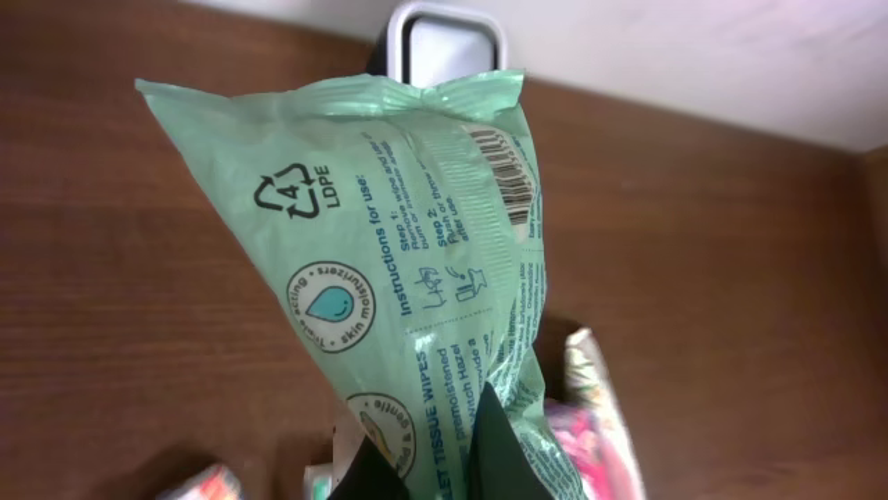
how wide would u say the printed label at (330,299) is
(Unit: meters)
0.014 m

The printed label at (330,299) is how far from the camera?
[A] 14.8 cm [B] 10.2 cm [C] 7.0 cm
C

